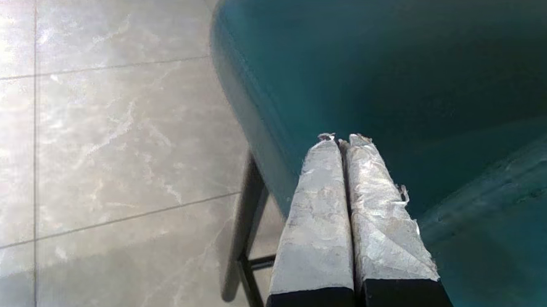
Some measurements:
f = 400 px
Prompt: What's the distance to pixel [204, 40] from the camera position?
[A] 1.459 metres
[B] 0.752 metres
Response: [A] 1.459 metres

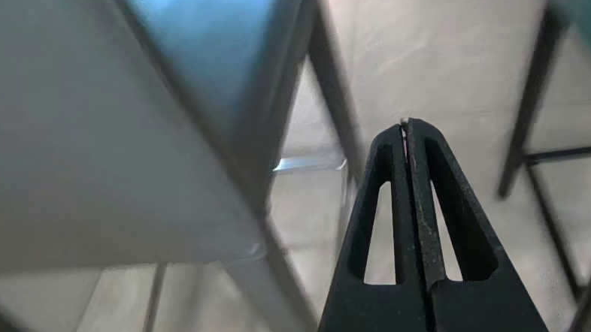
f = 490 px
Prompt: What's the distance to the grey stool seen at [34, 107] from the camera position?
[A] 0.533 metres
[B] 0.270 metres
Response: [B] 0.270 metres

